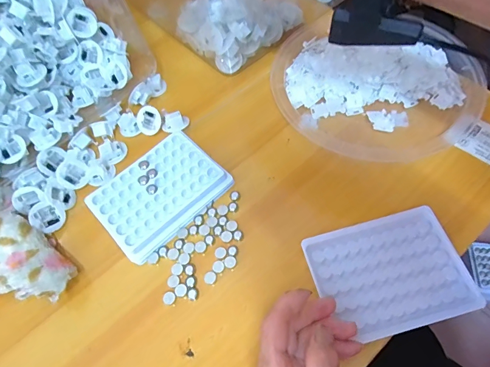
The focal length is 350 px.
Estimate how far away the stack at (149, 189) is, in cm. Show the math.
Opposite edges: (109, 235), (204, 151)
Physical size ≈ 13.0 cm
Apparent size = √((204 − 109)² + (235 − 151)²) = 127 px
Distance = focal length × physical size / apparent size = 350 × 13.0 / 127 = 35.8 cm
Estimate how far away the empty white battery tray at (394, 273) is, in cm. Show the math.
Opposite edges: (318, 294), (458, 254)
Physical size ≈ 13.1 cm
Apparent size = √((458 − 318)² + (294 − 254)²) = 146 px
Distance = focal length × physical size / apparent size = 350 × 13.1 / 146 = 31.4 cm
